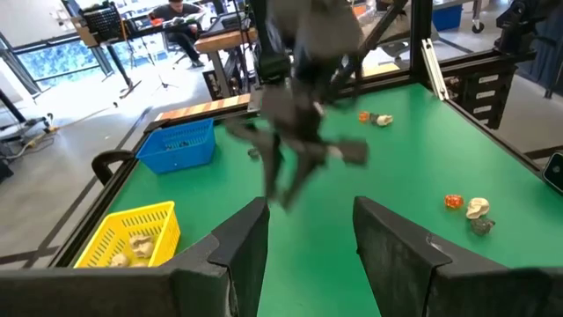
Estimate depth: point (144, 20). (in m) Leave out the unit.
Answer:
3.28
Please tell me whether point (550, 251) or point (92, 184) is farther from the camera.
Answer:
point (92, 184)
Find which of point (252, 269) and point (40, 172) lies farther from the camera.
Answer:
point (40, 172)
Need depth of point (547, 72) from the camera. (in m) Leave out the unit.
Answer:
1.91
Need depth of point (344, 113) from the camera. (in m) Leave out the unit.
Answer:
0.66
